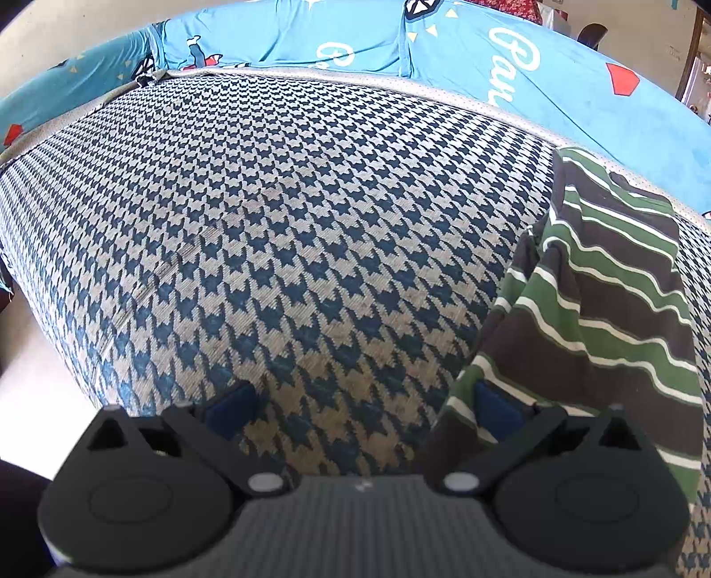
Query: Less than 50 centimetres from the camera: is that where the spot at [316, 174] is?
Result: yes
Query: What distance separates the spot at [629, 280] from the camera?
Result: about 19 centimetres
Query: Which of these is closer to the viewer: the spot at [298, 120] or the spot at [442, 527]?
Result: the spot at [442, 527]
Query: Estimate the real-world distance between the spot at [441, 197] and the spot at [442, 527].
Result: about 26 centimetres
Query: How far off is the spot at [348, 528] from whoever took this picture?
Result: about 5 centimetres
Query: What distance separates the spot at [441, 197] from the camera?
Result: about 26 centimetres
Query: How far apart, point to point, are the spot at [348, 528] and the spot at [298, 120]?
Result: about 40 centimetres
